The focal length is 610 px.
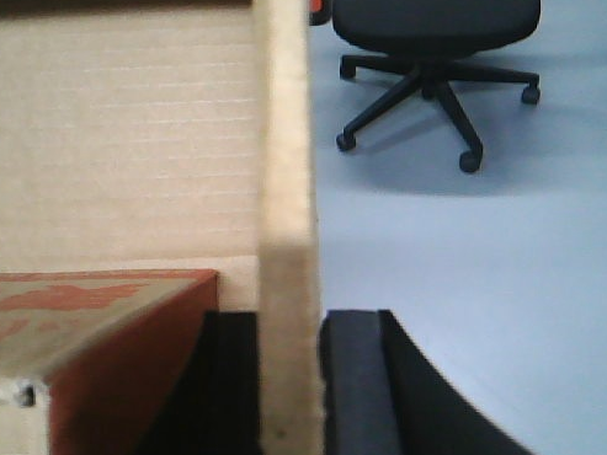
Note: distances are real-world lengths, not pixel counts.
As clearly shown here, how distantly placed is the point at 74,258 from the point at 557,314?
108.3 cm

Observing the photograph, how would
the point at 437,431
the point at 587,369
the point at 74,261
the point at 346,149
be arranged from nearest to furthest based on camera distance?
the point at 437,431
the point at 74,261
the point at 587,369
the point at 346,149

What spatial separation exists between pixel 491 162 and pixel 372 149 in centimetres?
26.6

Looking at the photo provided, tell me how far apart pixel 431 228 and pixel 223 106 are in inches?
40.69

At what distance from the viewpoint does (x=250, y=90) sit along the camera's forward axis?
0.877 feet

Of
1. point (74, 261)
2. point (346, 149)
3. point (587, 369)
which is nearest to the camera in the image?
point (74, 261)

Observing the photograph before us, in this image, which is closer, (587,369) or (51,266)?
(51,266)

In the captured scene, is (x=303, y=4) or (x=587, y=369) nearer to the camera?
(x=303, y=4)

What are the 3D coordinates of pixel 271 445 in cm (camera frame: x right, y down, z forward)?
(-0.4, 2.8, 8.0)

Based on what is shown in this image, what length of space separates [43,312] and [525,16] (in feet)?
3.731

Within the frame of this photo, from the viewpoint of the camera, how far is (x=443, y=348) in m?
1.175

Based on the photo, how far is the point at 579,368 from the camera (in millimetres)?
1096

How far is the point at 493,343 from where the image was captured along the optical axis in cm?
115.4

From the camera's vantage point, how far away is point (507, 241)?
4.028 ft

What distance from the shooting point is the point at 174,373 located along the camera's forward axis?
0.228 m

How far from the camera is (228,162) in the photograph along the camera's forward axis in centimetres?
26.7

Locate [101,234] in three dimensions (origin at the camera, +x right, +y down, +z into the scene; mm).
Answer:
(-89, 3, 269)

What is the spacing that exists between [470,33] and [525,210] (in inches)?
15.17

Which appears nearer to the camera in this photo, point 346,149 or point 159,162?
point 159,162

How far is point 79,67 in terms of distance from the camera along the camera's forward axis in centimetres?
27.0

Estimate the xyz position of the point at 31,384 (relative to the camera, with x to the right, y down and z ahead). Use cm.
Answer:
(-6.2, 3.6, 14.2)

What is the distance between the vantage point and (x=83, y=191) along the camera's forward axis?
0.272 metres

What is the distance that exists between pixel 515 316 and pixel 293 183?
3.819ft
